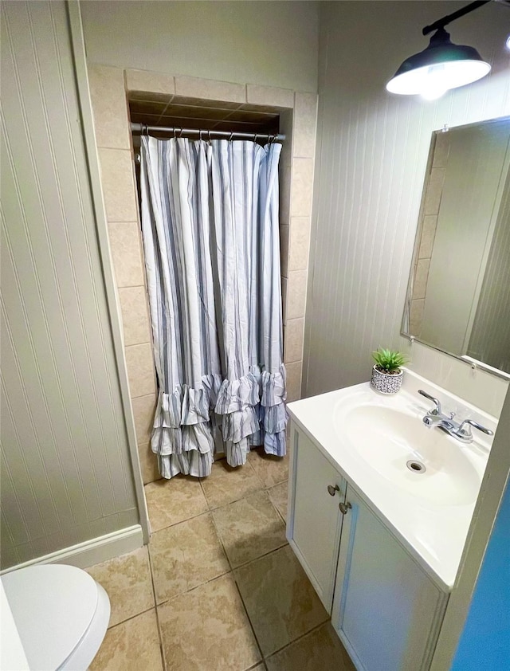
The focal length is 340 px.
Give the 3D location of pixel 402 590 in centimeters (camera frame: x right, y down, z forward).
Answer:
(36, 63, 85)

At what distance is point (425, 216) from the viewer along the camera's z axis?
1.19 meters

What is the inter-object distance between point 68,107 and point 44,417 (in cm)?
101

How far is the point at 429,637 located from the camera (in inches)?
31.0

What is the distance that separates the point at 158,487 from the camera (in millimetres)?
1952

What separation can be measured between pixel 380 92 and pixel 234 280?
37.3 inches

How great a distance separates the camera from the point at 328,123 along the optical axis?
1.56 metres

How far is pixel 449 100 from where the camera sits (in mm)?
1053

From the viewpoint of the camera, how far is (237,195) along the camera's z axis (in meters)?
1.62

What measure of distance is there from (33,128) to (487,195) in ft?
4.36

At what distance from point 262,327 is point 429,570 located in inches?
52.3

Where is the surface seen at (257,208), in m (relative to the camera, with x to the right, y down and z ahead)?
(0.01, -0.64, 1.74)

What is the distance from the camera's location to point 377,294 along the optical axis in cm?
142

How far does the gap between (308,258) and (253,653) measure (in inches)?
66.8

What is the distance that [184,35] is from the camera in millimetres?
1344

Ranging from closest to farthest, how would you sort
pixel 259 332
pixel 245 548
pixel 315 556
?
pixel 315 556, pixel 245 548, pixel 259 332

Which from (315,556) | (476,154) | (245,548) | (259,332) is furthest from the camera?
(259,332)

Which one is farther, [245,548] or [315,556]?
[245,548]

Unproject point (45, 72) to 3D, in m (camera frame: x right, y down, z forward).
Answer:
(-0.58, -0.73, 0.96)

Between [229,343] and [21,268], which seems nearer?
[21,268]

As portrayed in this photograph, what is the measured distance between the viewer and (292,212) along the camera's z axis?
1737 millimetres

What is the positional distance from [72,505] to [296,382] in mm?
1300
